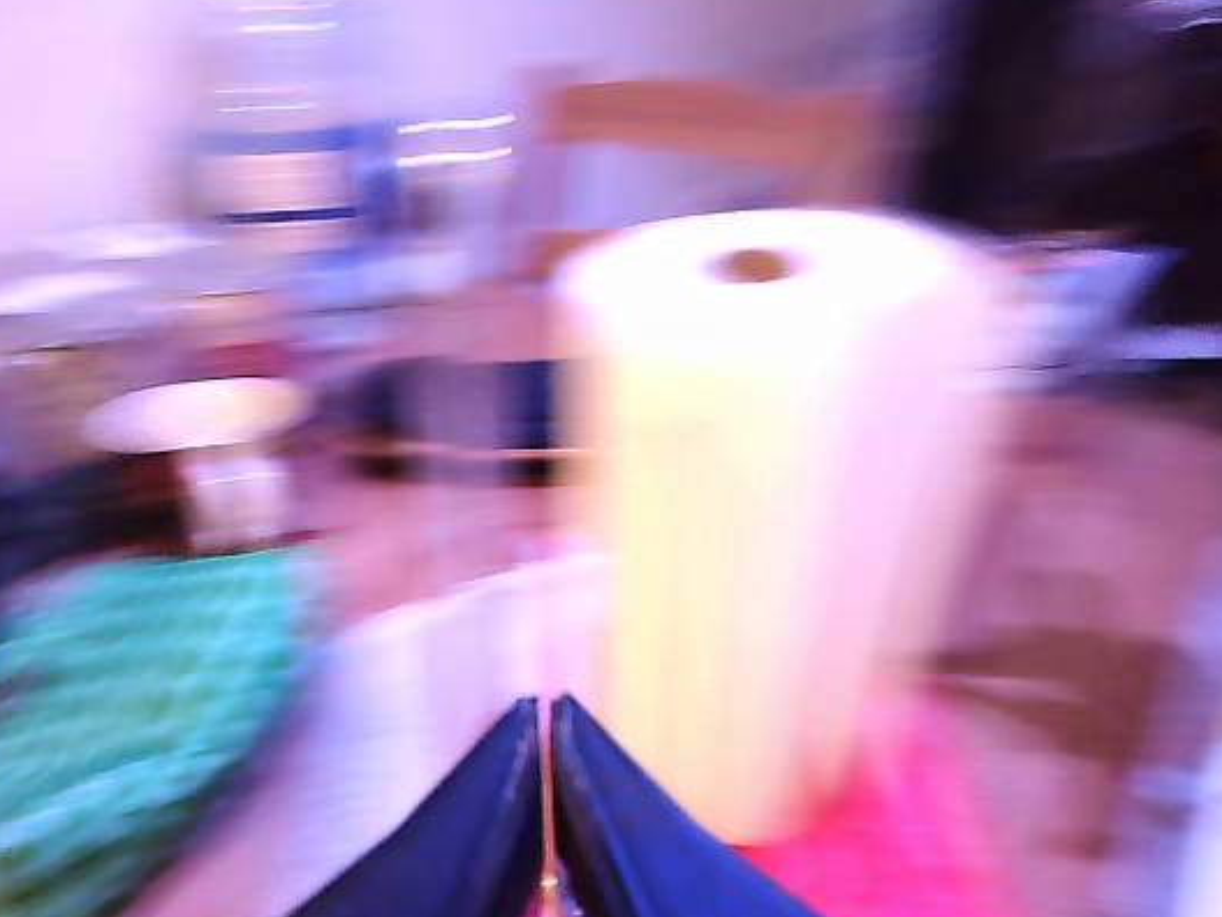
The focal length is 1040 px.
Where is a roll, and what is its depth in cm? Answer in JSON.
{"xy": [778, 406], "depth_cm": 28.8}
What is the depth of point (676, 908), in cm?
8.2
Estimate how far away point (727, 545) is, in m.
0.322
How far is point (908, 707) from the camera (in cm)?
45.0
